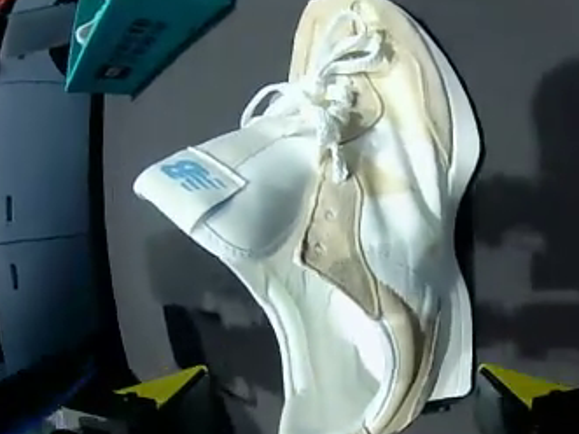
Need depth of the spot at pixel (431, 280) from the camera. Give it in centimetres. A rough figure will do.
around 17 cm
From the camera, how far is the spot at pixel (452, 354), in centimetres? A rough figure will do.
around 19 cm
The spot at pixel (184, 4) is less than 80 cm from camera, true?
yes
what is distance of the spot at pixel (63, 76) to the camera
Give it in centimetres. A rough figure will do.
around 213 cm
Who's farther from the camera here, the spot at pixel (90, 324) or the spot at pixel (226, 102)?
the spot at pixel (90, 324)
Tell me the distance from the camera to the spot at pixel (338, 210). Give it in centimetres. A rough figure will do.
around 16 cm
